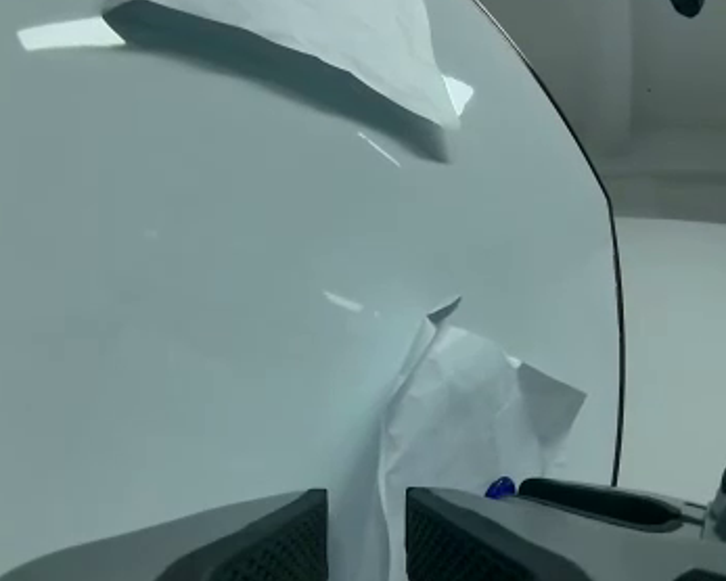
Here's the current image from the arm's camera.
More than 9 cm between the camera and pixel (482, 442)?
Yes
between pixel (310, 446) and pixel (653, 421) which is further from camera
pixel (653, 421)
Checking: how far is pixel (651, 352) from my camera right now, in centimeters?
98.0
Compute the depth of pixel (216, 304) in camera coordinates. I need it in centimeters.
9.9
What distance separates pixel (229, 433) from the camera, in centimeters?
9.0
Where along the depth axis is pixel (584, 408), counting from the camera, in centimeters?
26.7
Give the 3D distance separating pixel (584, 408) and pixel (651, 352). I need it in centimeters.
117.4
